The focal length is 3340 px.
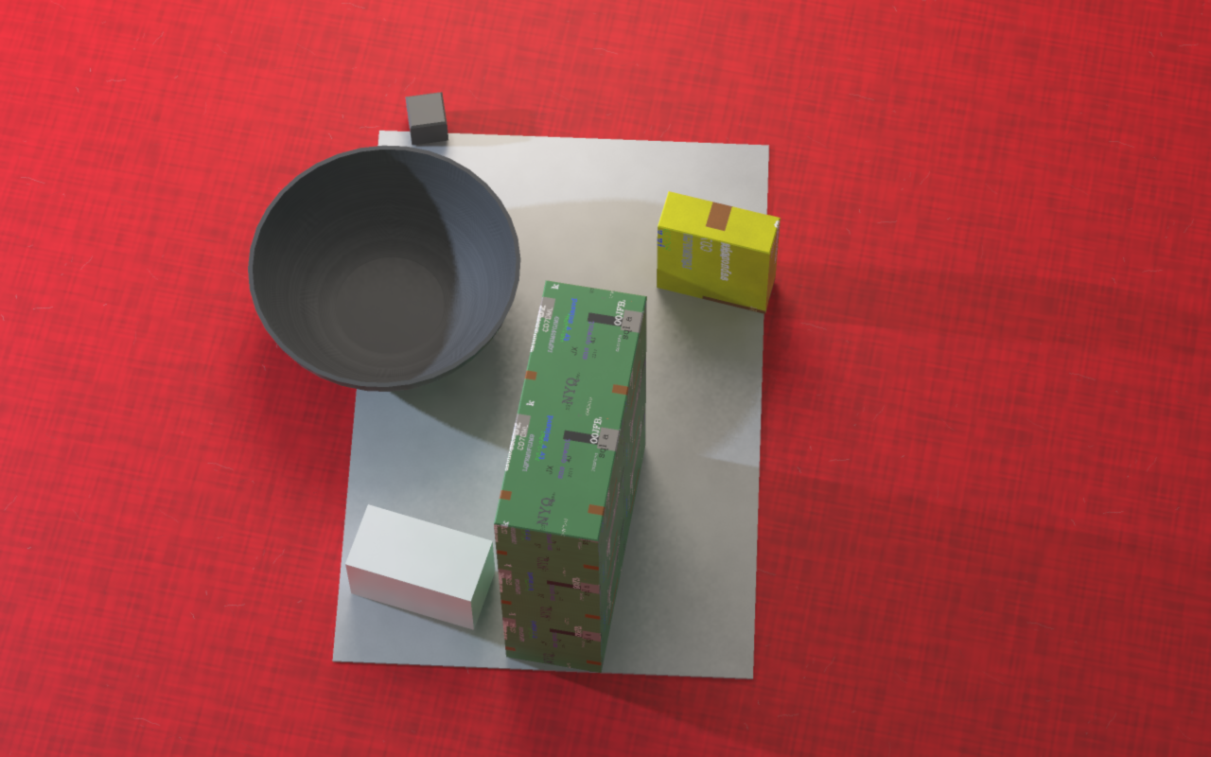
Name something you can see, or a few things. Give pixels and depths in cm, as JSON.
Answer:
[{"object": "bowl", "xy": [384, 268], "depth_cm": 222.9}, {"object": "cube", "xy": [427, 118], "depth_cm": 225.5}]

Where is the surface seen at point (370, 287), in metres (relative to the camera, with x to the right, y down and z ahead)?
(-0.157, -0.061, 2.223)

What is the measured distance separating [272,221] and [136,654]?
29.7 cm

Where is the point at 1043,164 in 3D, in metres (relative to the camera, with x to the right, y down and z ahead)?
(0.297, -0.146, 2.267)

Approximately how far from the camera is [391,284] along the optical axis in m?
2.224

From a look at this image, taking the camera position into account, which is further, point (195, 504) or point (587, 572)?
point (195, 504)

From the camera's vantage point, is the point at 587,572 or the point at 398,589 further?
the point at 398,589

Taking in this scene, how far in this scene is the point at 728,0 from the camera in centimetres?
232.5

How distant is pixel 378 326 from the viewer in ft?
7.252

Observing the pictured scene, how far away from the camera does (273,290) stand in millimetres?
2189

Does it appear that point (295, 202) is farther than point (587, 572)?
Yes

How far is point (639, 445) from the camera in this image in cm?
211.7

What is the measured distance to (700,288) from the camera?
2.208m

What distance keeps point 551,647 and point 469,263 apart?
0.285 meters

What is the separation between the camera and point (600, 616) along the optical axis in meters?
2.021

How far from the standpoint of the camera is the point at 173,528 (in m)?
2.155

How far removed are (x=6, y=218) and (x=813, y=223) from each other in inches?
21.45

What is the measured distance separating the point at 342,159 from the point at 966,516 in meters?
0.471
